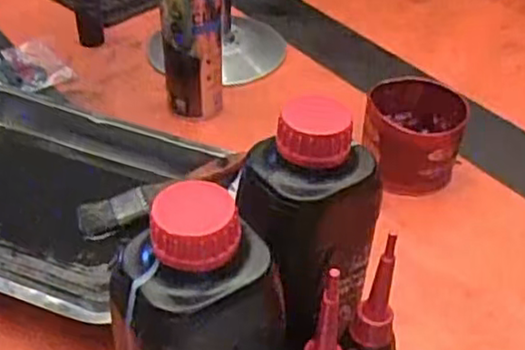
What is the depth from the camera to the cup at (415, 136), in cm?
71.3
